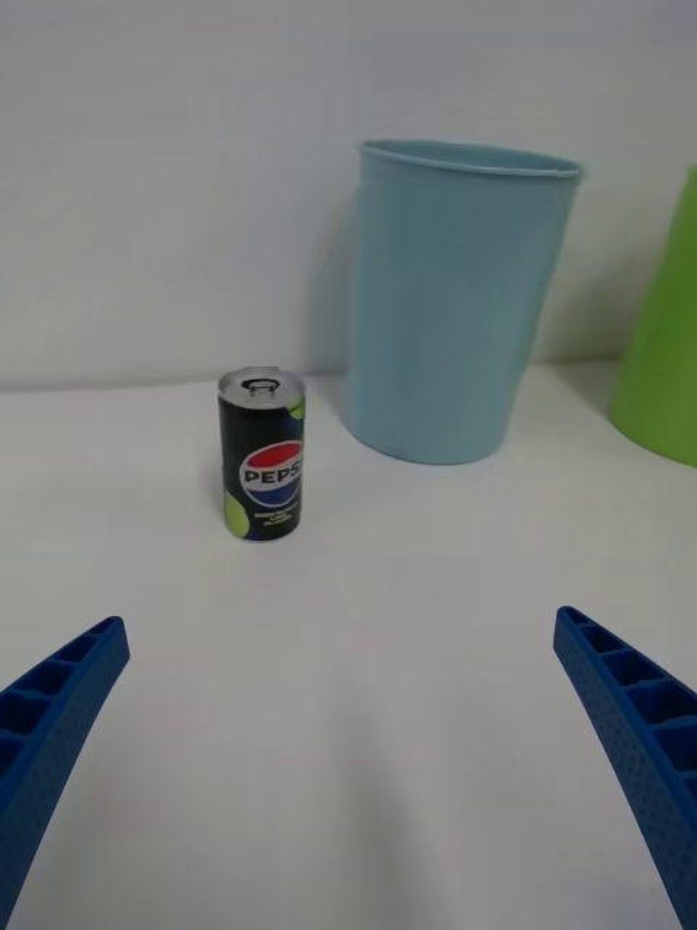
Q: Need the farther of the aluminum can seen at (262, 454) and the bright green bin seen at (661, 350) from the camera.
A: bright green bin
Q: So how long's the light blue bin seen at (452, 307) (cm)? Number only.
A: 26.5
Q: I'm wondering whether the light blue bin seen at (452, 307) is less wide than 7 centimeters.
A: no
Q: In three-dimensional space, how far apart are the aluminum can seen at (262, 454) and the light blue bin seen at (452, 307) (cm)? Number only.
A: 17.0
